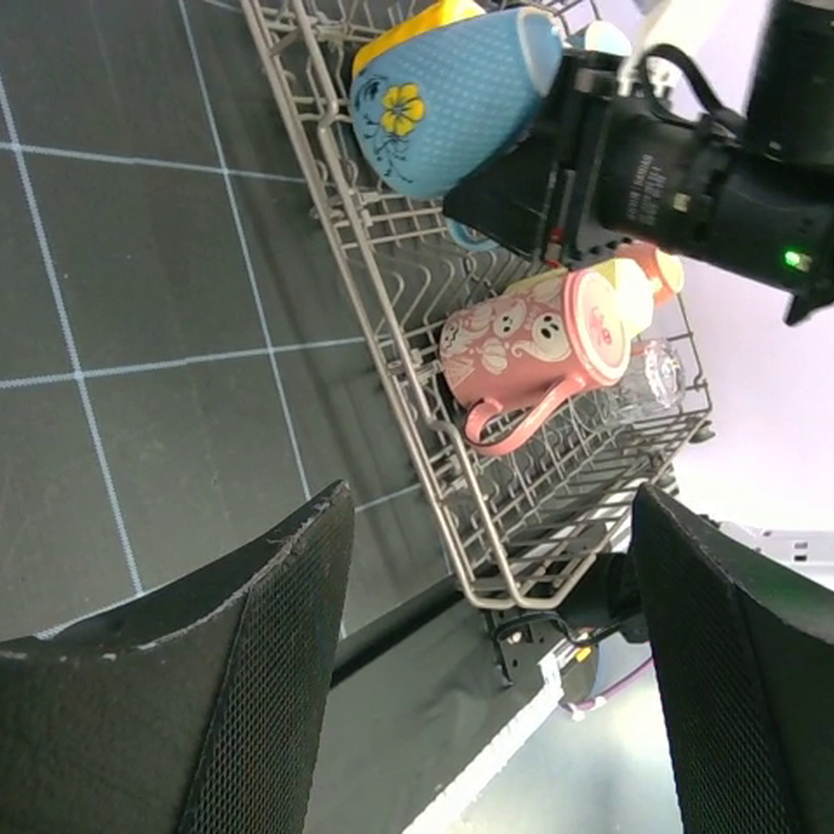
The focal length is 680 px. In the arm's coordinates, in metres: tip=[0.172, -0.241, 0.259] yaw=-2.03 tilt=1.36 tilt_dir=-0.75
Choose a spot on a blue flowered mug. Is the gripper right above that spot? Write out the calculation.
Blue flowered mug: pixel (445, 96)
Where the gripper would land: (37, 580)
Offset right in the image ≈ 0.082 m
Offset up in the image ≈ 0.236 m
Image right, in the arm's axes = (cos(yaw), sin(yaw)) = (cos(-2.03), sin(-2.03)) = (-0.443, -0.896)
Image up, in the arm's axes = (-sin(yaw), cos(yaw)) = (0.896, -0.443)
Move = offset right × image right + offset up × image up = 0.082 × (-0.443, -0.896) + 0.236 × (0.896, -0.443) = (0.175, -0.178) m
Goal = tip + move = (0.172, -0.241) + (0.175, -0.178) = (0.347, -0.419) m
Length of the move = √(0.175² + (-0.178)²) = 0.250 m
Lined up (within 0.02 m)? 0.250 ≥ 0.02, so no
